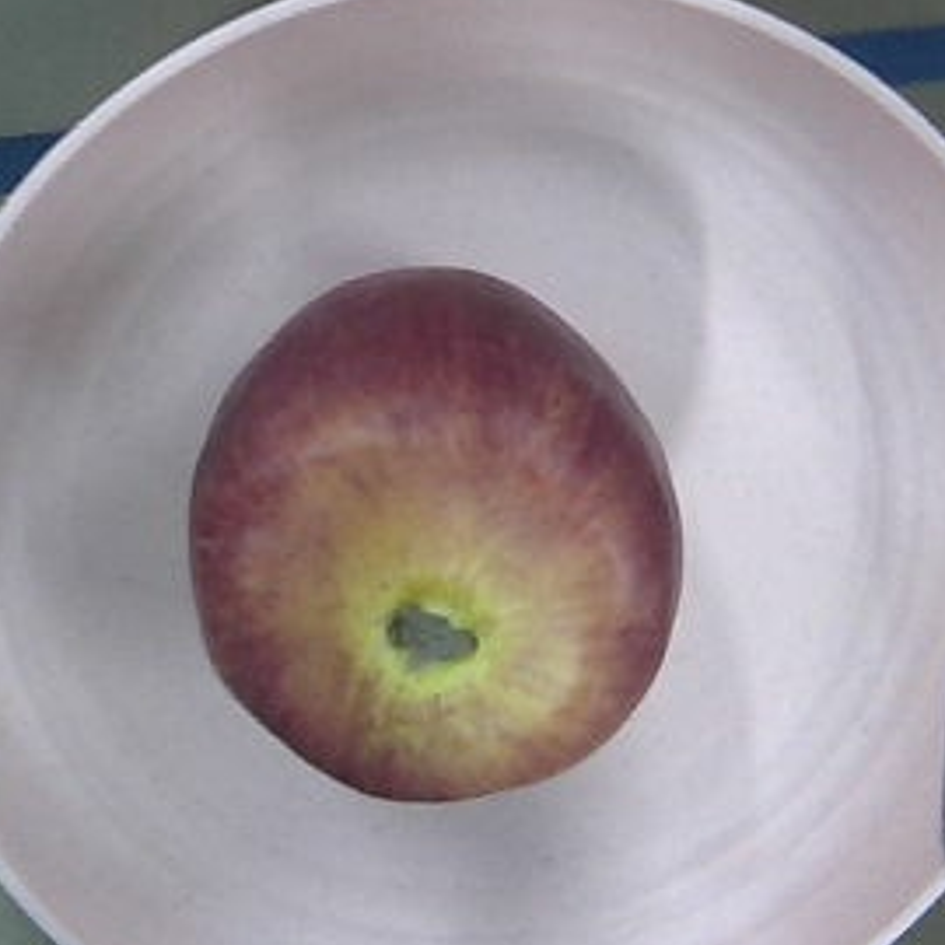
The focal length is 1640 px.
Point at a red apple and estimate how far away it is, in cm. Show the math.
Position in the image: (435, 526)
Edge pixels: (251, 362), (615, 725)
Size in the image = sqrt((615 - 251)^2 + (725 - 362)^2) = 514 px
True size ≈ 7.2 cm
Depth = focal length * true size / size in the image = 1640 * 7.2 / 514 = 23.0 cm
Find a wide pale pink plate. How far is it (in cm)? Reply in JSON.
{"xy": [817, 302], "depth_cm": 27.6}
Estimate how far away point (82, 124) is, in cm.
25.1
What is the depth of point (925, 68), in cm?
27.5
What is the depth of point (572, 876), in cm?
30.1
